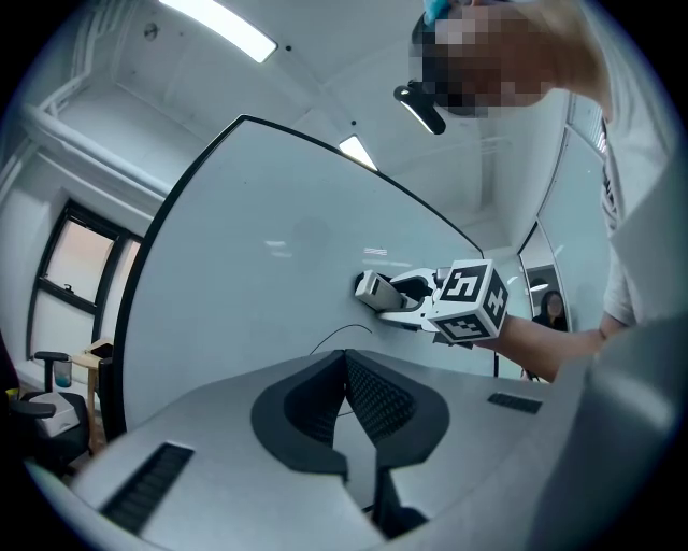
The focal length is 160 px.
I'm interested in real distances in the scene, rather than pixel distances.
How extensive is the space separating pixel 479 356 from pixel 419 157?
7.380ft

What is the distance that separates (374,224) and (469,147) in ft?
7.81

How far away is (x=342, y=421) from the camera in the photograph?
213 mm

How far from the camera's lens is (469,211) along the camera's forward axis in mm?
2361

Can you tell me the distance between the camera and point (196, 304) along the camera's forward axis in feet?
0.55

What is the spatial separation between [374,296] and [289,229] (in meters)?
0.18

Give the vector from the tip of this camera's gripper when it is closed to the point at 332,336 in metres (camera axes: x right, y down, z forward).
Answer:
(-0.025, 0.046, 0.138)

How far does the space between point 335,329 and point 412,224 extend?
0.37m

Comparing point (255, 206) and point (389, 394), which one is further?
point (255, 206)

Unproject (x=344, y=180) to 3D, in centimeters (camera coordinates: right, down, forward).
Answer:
(0.3, -22.5, 35.9)

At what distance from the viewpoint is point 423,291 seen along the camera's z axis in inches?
10.61

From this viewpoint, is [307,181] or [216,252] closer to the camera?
[216,252]

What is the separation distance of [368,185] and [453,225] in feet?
1.57

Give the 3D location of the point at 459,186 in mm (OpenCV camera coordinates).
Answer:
(1775, -1331, 1993)

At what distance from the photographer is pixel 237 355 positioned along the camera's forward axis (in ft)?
0.58

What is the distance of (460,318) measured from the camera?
0.488 feet

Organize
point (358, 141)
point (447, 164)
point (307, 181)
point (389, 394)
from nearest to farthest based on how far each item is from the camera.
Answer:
point (389, 394) → point (307, 181) → point (358, 141) → point (447, 164)

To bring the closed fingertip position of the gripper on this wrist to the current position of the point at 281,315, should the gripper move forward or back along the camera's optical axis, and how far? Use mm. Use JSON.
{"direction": "forward", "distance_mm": 109}

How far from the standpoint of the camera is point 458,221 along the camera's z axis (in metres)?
2.57

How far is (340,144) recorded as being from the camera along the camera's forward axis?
1.24 metres

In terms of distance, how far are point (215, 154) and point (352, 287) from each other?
1.206 feet

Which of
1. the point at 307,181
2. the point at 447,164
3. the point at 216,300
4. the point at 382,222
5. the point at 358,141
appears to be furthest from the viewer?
the point at 447,164

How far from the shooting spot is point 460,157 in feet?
5.21

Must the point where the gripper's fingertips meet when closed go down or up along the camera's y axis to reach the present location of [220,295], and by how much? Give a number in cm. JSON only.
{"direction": "up", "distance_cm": 2.5}

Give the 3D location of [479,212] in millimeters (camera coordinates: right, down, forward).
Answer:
(2450, -1100, 2303)

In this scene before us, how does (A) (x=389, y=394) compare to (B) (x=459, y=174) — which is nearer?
(A) (x=389, y=394)

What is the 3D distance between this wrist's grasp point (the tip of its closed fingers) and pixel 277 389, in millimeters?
62
